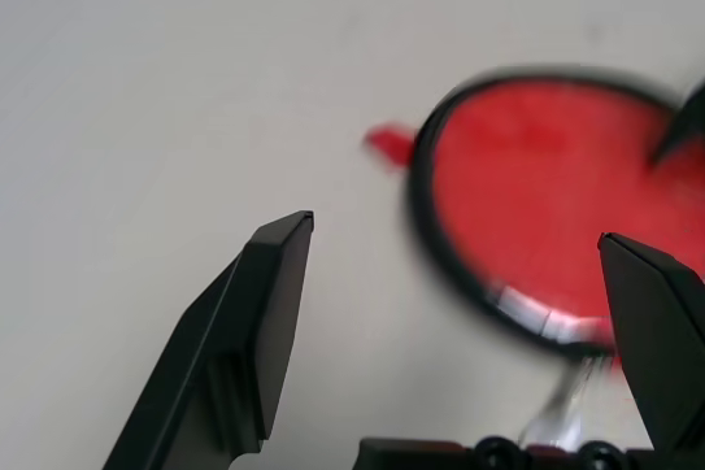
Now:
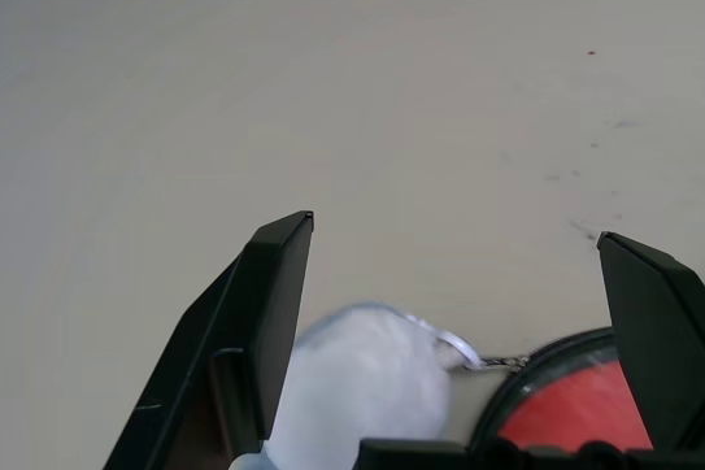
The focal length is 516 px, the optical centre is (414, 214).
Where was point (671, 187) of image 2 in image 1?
[640, 12]
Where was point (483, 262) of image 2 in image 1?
[472, 0]
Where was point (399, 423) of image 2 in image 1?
[363, 67]
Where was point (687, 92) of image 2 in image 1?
out of view
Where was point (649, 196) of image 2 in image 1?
[621, 11]
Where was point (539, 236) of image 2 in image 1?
[524, 1]
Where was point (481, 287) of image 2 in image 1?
[464, 14]
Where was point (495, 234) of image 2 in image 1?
out of view
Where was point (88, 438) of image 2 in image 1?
out of view
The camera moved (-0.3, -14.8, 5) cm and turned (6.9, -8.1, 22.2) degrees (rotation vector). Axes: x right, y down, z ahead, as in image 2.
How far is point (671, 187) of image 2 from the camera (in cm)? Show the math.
Match in image 1: (640, 12)
Lens distortion: small
Without the rotation = (640, 12) rotated by (-6.9, 8.1, -22.2) degrees = (632, -15)
Parallax in y = -15 − 187 = -202 px
Pixels from centre = -15 − 214 = -229 px
Depth = (focal length × move down − pixels from centre × move ahead) ÷ parallax = (516 × (-14.8) − (-229) × 5) ÷ (-202) = (-7636.8 − (-1145)) ÷ (-202) = -6491.8 ÷ (-202) = 32.1 cm
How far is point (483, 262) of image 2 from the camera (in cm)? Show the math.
Match in image 1: (472, 0)
Lens distortion: small
Without the rotation = (472, 0) rotated by (-6.9, 8.1, -22.2) degrees = (469, 46)
Parallax in y = 46 − 262 = -216 px
Pixels from centre = 46 − 214 = -168 px
Depth = (focal length × move down − pixels from centre × move ahead) ÷ parallax = (516 × (-14.8) − (-168) × 5) ÷ (-216) = (-7636.8 − (-840)) ÷ (-216) = -6796.8 ÷ (-216) = 31.5 cm
